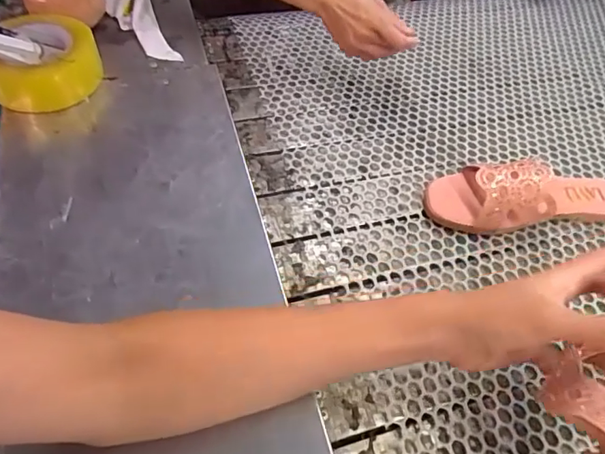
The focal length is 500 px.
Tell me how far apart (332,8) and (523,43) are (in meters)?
0.372

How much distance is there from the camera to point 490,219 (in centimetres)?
52.0

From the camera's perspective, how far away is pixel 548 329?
34.0 centimetres

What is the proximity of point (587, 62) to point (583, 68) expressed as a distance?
2.5 centimetres

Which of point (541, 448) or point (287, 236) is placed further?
point (287, 236)

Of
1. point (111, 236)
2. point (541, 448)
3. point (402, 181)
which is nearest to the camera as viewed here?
point (541, 448)

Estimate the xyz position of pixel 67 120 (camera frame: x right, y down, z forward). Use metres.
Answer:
(-0.264, -0.120, 0.569)

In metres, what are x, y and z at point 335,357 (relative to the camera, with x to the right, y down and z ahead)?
(0.024, 0.093, 0.358)

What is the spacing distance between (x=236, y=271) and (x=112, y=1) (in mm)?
463

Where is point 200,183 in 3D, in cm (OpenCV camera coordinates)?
(-10.4, -4.5, 51.5)

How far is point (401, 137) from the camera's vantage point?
628mm

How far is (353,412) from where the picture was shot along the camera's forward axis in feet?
1.367

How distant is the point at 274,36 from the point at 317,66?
105 mm

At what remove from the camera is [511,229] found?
1.762 feet

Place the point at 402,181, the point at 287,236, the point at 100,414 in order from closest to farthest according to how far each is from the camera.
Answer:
1. the point at 100,414
2. the point at 287,236
3. the point at 402,181

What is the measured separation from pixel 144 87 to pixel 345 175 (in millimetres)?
266

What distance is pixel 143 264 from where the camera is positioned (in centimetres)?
45.6

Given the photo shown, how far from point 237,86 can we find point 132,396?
47.7 centimetres

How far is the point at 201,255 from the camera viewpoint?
46.3 cm

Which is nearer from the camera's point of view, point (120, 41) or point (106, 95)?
point (106, 95)

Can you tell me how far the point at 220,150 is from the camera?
1.805 feet

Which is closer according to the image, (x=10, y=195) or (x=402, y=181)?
(x=10, y=195)

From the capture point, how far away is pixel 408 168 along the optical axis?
0.594 meters
